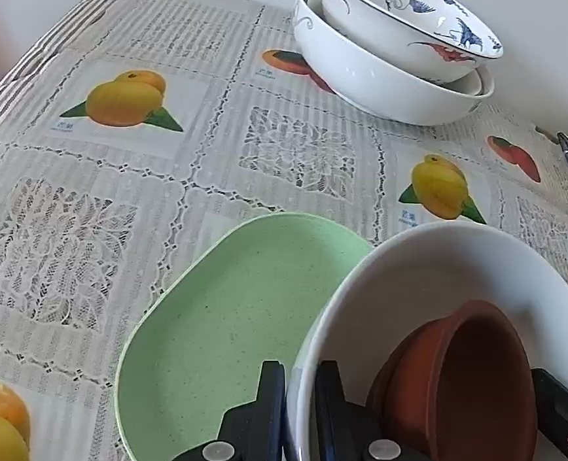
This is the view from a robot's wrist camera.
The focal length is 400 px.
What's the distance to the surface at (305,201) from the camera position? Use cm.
In this image, the depth of the surface at (305,201) is roughly 25.5cm.

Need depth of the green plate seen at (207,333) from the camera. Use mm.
The depth of the green plate seen at (207,333) is 174mm.

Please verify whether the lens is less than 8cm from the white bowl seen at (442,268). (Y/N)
N

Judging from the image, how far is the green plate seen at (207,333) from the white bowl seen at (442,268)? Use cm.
The green plate seen at (207,333) and the white bowl seen at (442,268) are 10.5cm apart.

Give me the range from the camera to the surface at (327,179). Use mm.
Measured from the camera, the surface at (327,179) is 272mm away.

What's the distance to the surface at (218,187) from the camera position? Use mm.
The surface at (218,187) has a depth from the camera of 241mm.

